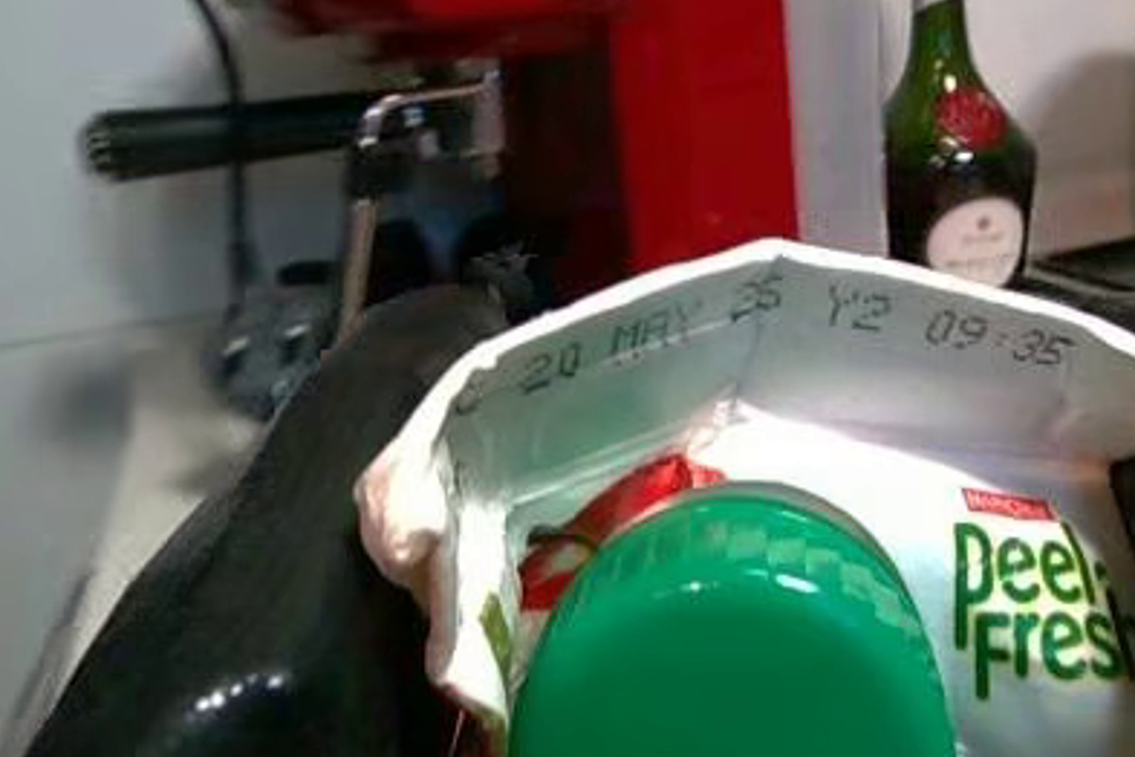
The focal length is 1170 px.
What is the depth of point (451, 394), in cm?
6.8
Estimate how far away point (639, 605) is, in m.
0.06
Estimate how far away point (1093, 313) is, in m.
0.09
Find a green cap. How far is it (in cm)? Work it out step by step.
Pixel: (737, 729)
Endpoints: (518, 694), (942, 694)
Size in the image = 942 - 518 = 424 px
Actual size ≈ 2.4 cm
Depth = focal length · actual size / size in the image = 1170 · 2.4 / 424 = 6.6 cm
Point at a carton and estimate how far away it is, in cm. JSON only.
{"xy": [919, 530], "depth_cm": 8.0}
